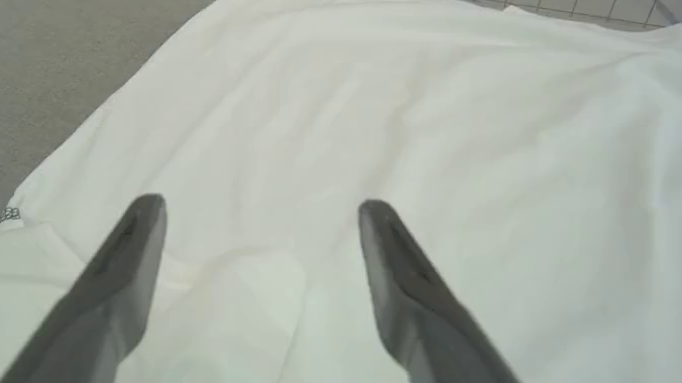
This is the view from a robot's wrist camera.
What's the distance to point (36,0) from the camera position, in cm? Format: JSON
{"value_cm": 40.2}
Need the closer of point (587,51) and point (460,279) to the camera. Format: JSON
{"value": "point (460,279)"}
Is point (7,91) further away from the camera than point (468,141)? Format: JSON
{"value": true}
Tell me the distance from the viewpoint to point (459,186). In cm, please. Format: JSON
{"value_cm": 24.0}
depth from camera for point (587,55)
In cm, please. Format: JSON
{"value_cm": 31.1}
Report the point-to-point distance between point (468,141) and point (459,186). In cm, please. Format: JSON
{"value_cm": 3.0}
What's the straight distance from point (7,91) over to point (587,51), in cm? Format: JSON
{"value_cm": 36.9}
